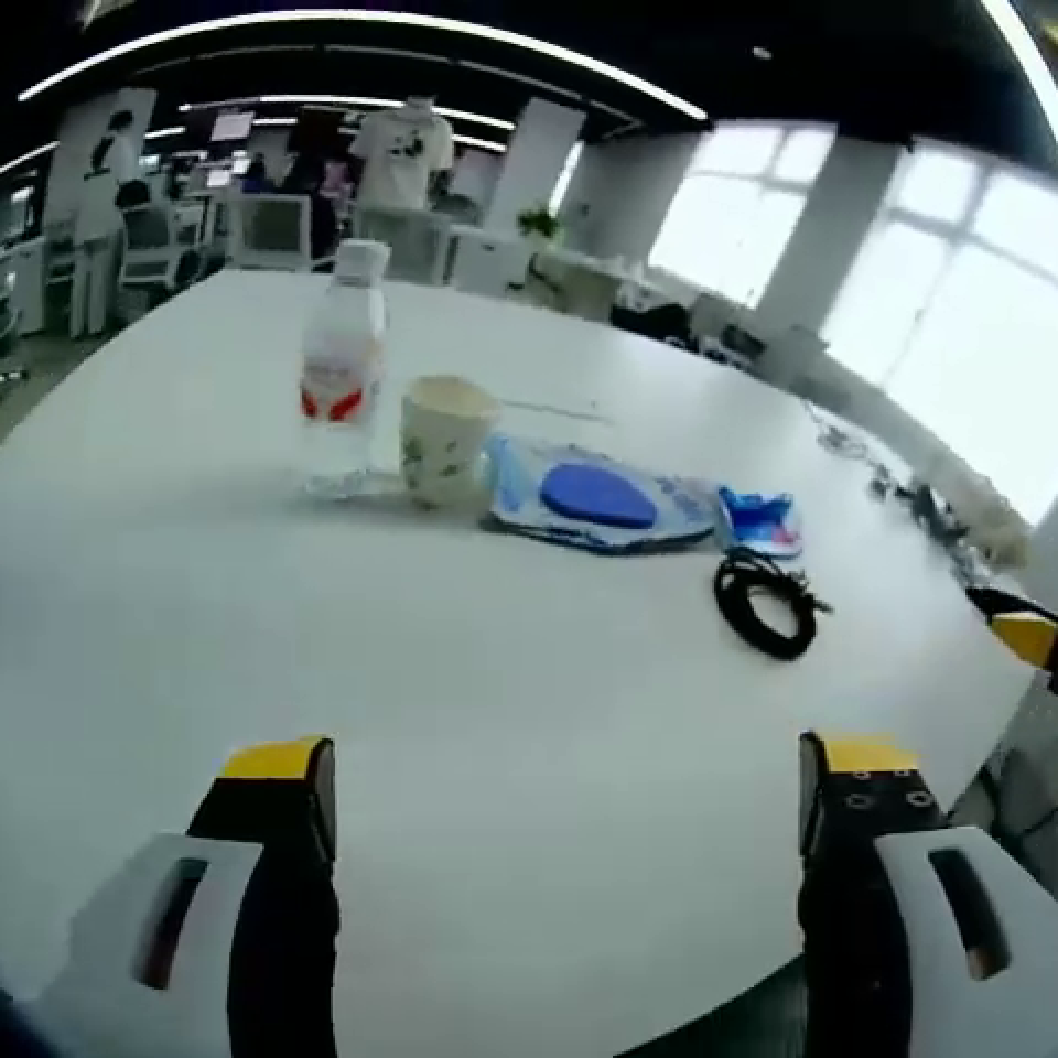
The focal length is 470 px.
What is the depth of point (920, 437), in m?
1.788
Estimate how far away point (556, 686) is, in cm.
25.8
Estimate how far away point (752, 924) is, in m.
0.167
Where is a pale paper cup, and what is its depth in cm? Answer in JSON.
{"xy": [450, 413], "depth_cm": 29.1}
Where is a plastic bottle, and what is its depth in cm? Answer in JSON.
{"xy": [342, 342], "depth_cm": 24.0}
